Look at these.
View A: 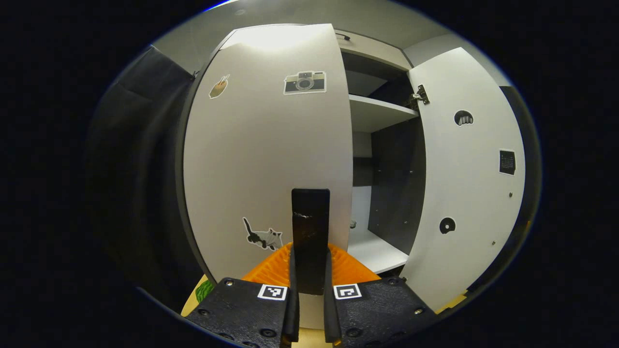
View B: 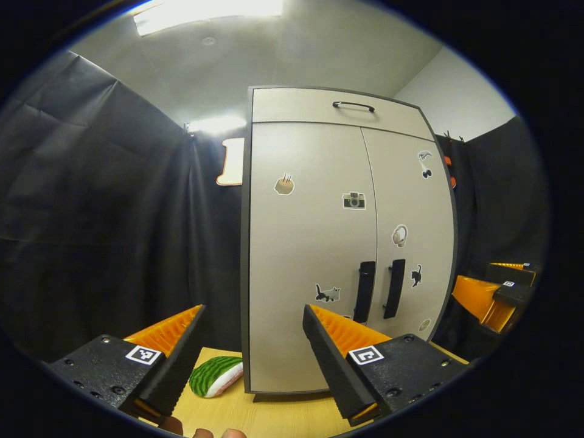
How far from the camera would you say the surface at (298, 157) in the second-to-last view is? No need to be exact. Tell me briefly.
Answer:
About 17cm from the camera.
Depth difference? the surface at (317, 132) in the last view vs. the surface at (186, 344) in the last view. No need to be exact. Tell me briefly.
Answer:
Looks like 31cm.
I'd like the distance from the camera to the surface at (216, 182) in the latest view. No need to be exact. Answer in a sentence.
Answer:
I'd say 94cm.
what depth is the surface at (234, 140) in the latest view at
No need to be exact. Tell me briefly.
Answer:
Approximately 94cm.
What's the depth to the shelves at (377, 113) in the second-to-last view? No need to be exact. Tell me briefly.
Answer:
About 33cm.
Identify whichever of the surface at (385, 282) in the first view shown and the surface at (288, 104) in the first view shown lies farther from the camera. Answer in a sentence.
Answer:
The surface at (288, 104) in the first view shown is the farther one.
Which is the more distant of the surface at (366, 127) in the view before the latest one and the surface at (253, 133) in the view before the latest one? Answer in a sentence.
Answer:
I think the surface at (366, 127) in the view before the latest one.
